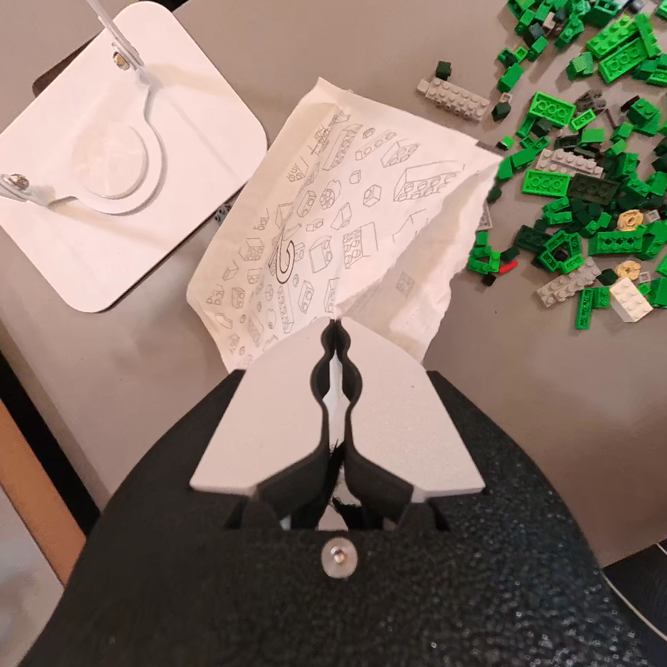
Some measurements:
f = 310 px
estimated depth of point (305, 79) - 0.257 meters.
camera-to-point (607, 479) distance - 0.251 meters.
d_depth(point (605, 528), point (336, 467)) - 0.085 meters.
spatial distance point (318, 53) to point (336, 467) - 0.311 meters.
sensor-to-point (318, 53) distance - 0.256 meters.
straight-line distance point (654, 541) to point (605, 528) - 0.041 meters.
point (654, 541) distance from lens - 0.249 meters.
